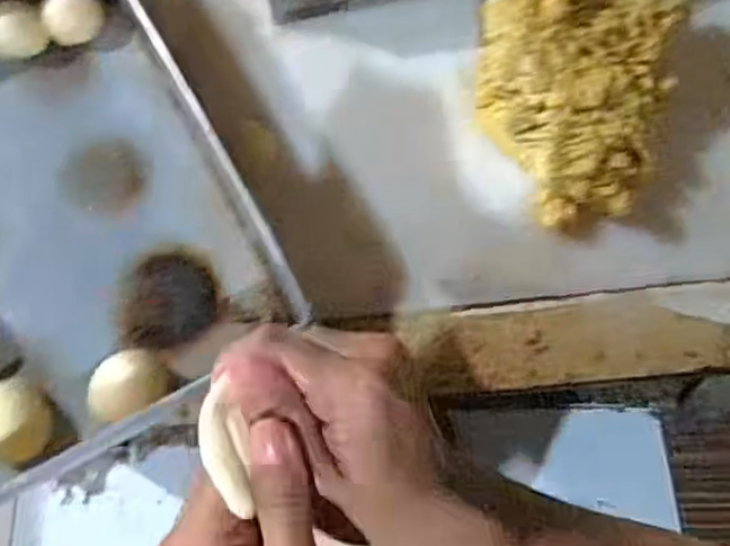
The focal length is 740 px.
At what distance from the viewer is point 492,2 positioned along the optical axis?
609 millimetres

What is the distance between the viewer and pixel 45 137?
1.878 ft

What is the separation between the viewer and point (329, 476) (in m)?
0.300

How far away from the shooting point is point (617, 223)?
59.0 centimetres

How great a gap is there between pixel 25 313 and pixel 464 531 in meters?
0.376

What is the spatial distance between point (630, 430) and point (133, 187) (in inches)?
45.19

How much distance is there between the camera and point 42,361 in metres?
0.535

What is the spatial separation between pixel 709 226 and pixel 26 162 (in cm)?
54.6

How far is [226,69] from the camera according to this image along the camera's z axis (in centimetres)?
60.5

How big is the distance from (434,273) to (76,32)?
1.200 ft

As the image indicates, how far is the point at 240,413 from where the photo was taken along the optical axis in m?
0.297

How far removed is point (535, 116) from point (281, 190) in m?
0.205

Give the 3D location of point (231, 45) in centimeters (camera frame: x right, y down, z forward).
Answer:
(-11.7, -19.8, 61.3)

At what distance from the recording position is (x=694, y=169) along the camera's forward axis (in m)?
0.627

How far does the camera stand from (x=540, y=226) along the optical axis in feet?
1.905

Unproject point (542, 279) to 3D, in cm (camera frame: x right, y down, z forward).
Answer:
(13.0, 0.3, 57.3)

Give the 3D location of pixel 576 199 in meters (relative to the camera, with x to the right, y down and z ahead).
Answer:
(0.155, -0.057, 0.568)
